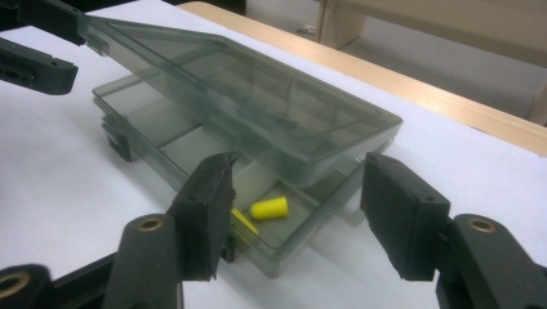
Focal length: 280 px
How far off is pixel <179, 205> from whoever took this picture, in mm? 68 mm
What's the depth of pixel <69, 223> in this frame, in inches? 7 in
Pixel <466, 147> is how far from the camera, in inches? 10 in
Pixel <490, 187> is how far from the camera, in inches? 9 in
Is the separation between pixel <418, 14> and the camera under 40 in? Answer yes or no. no
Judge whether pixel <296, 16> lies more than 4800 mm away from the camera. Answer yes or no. no
